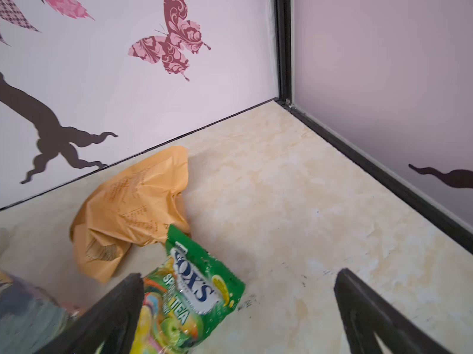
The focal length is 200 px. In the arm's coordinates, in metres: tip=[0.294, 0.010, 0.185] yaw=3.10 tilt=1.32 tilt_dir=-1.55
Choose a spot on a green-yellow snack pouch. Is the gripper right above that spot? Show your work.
Green-yellow snack pouch: at (194, 290)
Where the gripper would land: (275, 349)
Error right in the image: about -0.078 m
Error up in the image: about 0.044 m
Image right, in the arm's axes = (cos(yaw), sin(yaw)) = (cos(3.10), sin(3.10)) = (-0.999, 0.042)
Image up, in the arm's axes = (-sin(yaw), cos(yaw)) = (-0.042, -0.999)
Move = error right * image right + error up * image up = -0.078 * (-0.999, 0.042) + 0.044 * (-0.042, -0.999) = (0.076, -0.047) m
Target = tip + move = (0.294, 0.010) + (0.076, -0.047) = (0.370, -0.037) m
Length of the move = sqrt(0.076^2 + (-0.047)^2) = 0.089 m
Lined up (within 0.02 m)? 0.089 >= 0.02, so no
